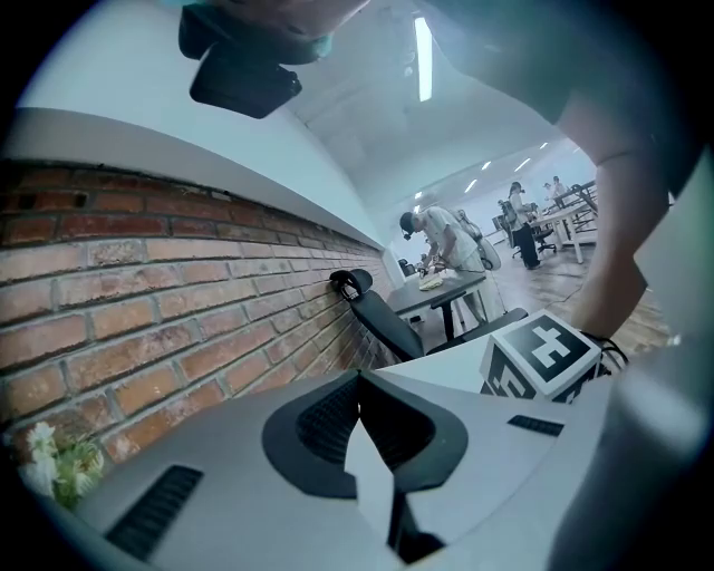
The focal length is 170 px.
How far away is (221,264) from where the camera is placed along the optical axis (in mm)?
335

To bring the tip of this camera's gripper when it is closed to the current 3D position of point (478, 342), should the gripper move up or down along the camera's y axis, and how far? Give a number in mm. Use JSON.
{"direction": "down", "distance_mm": 103}

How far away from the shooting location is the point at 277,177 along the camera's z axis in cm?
44.8

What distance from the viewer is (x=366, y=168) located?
266.4 cm

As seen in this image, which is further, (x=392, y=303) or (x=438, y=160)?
(x=438, y=160)

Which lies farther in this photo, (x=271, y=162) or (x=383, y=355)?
(x=383, y=355)

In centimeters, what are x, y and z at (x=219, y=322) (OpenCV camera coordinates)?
(-27.8, 7.4, 28.5)

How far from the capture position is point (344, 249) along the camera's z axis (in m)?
1.21

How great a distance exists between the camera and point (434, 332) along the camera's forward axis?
2070mm

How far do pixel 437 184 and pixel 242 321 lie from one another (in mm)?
3411

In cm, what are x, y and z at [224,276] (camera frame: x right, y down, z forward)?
(-30.5, -2.4, 33.5)

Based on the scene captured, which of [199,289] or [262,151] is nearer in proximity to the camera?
[199,289]

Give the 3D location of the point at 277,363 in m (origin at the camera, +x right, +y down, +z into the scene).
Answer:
(-0.193, 0.188, 0.372)

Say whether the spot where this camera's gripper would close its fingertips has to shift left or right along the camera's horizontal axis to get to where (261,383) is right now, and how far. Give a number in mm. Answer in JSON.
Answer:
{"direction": "left", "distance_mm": 213}

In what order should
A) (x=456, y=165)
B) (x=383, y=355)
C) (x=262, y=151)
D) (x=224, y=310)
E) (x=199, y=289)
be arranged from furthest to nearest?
(x=456, y=165) → (x=383, y=355) → (x=262, y=151) → (x=224, y=310) → (x=199, y=289)

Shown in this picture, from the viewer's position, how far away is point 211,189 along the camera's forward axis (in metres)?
0.35

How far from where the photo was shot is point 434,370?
1.261 ft

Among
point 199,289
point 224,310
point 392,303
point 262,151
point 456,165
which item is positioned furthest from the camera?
point 456,165

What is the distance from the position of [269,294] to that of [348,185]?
209.6 cm

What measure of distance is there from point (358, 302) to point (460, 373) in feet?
1.42

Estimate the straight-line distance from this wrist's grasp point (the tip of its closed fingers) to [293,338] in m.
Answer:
0.41

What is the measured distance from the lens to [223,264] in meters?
0.34

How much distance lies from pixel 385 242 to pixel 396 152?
1659mm

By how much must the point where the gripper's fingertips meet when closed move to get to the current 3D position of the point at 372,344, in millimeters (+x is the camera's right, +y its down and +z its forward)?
(86, 283, 841)

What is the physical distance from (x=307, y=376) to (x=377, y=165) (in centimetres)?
328.3

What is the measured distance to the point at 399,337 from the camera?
2.281 feet

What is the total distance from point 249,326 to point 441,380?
46.6cm
